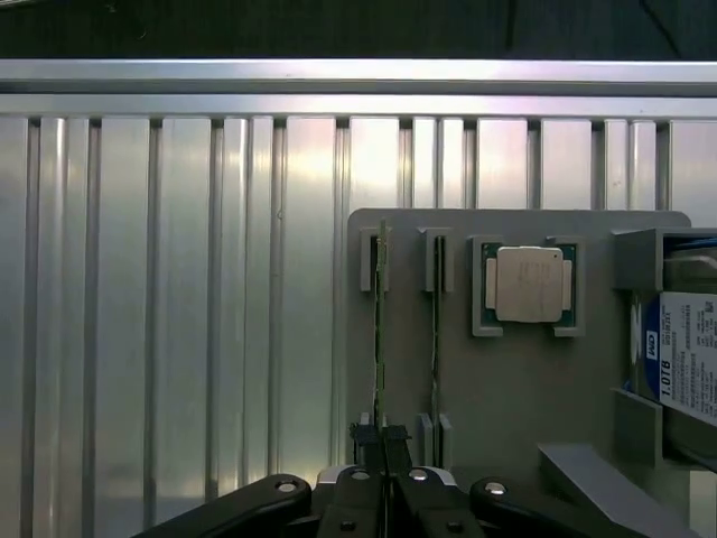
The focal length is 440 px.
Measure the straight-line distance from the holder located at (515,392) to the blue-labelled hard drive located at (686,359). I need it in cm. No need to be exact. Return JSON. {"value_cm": 9}
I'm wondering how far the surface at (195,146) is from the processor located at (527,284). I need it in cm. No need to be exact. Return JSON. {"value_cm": 22}
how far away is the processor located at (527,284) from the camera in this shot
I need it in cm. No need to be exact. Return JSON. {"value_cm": 25}
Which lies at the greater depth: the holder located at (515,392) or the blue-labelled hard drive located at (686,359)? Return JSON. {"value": "holder"}
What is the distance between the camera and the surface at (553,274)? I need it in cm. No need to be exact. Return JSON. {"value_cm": 25}
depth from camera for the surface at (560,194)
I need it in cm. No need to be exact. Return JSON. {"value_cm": 27}
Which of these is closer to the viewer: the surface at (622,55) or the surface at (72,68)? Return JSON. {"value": "surface at (72,68)"}
